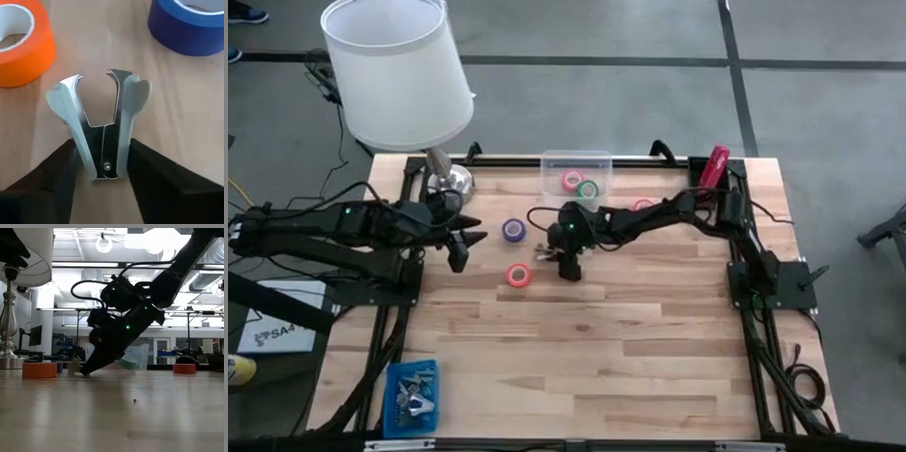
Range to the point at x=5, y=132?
112 millimetres.
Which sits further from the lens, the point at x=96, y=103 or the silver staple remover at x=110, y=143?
The point at x=96, y=103.
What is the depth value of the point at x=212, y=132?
118 millimetres.
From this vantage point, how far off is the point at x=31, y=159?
106 millimetres.
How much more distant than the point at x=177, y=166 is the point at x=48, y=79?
52 millimetres.
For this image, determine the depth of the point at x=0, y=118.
116 millimetres.
